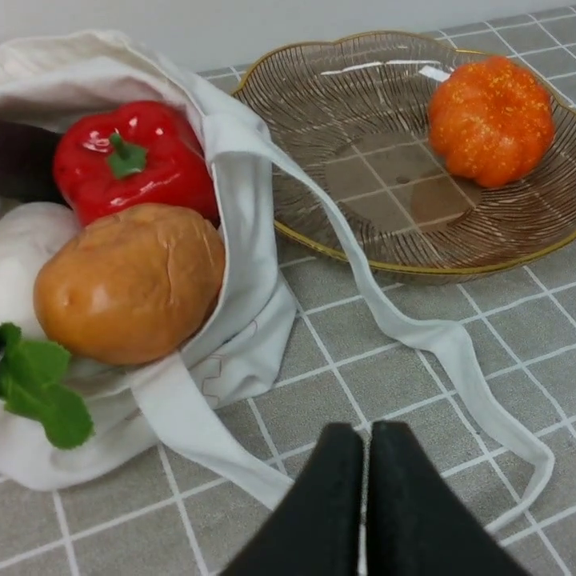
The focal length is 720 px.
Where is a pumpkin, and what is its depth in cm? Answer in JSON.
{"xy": [490, 110], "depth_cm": 45.8}
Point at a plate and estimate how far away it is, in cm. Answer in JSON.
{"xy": [337, 93], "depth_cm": 52.7}
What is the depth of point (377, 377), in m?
0.377
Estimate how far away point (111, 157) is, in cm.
35.0
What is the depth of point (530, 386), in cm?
38.4
